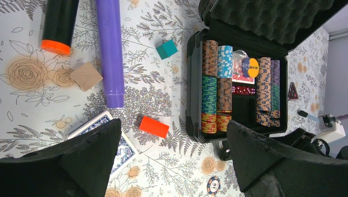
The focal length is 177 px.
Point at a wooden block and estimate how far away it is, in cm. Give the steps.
Pixel: (85, 75)
Endpoints: (77, 83), (95, 69)
Size in the image = sqrt((95 - 77)**2 + (83 - 69)**2) = 23 px
Physical size ~ 3.1 cm
Distance from the camera = focal length * physical size / size in the image = 177 * 3.1 / 23 = 23.9 cm
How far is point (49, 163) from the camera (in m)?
0.065
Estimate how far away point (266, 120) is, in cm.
44.0
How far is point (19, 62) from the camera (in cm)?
22.4
